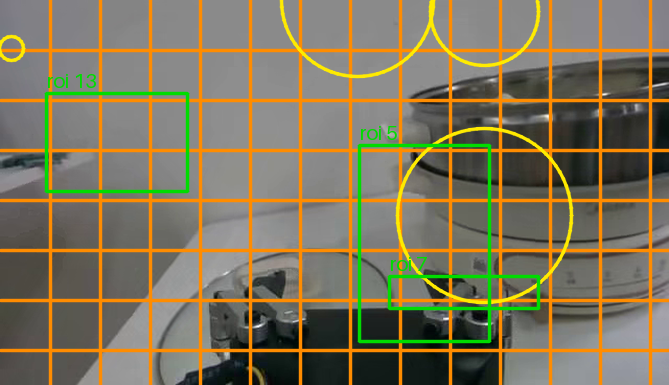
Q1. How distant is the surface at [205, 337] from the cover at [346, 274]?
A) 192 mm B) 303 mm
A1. A

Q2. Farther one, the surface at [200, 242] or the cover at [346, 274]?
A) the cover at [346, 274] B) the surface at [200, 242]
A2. B

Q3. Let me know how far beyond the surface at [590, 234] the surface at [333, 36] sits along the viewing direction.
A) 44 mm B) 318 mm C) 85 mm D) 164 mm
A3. B

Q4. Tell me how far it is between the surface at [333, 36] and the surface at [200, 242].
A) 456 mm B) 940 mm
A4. A

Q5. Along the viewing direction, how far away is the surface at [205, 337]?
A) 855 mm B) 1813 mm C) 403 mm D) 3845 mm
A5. C

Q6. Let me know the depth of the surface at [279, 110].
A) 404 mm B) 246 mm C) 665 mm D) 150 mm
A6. C

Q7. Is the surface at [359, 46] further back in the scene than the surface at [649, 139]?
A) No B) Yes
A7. B

